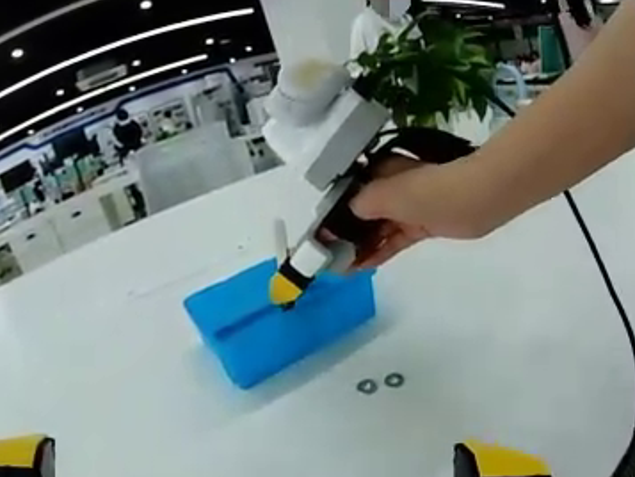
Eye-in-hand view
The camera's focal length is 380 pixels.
distance from camera to pixel (242, 40)? [feet] Use a full sentence.

From the lens, pixel (242, 40) is about 15.9 ft away.

If I'm looking through this camera, how far away is pixel (56, 13)? [feet] Use a full sentence.

From the viewpoint of this photo, pixel (56, 13) is 8.8 ft away.

Which is nearer to the camera, would you say: pixel (36, 72) or pixel (8, 298)? Use a full sentence.

Of pixel (36, 72) and pixel (8, 298), the lower depth value goes to pixel (8, 298).

What's the camera depth reading for pixel (306, 274)? [feet] Use a full sentence.

Relative to the camera, pixel (306, 274) sits at a depth of 0.9 ft.

